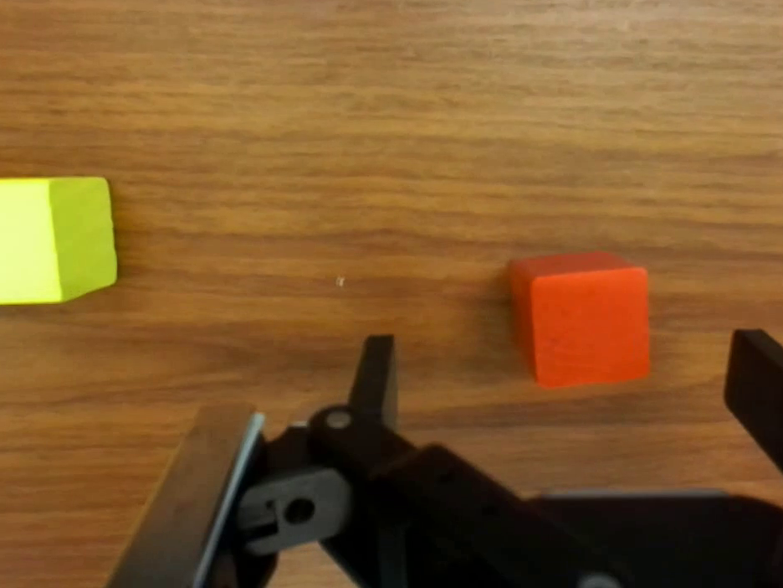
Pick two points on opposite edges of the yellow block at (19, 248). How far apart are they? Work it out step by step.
Physical span ~ 2.9 cm
Opposite edges: (18, 179), (21, 303)
Apparent span = sqrt((21 - 18)**2 + (303 - 179)**2) = 124 px
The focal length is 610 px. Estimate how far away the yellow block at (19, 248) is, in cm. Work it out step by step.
Distance from the camera = focal length * physical span / apparent span = 610 * 2.9 / 124 = 14.3 cm
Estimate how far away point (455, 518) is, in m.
0.081
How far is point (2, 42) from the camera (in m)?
0.158
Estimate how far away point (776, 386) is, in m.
0.134
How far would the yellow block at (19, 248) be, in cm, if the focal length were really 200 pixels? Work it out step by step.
Distance from the camera = focal length * physical span / apparent span = 200 * 2.9 / 124 = 4.7 cm
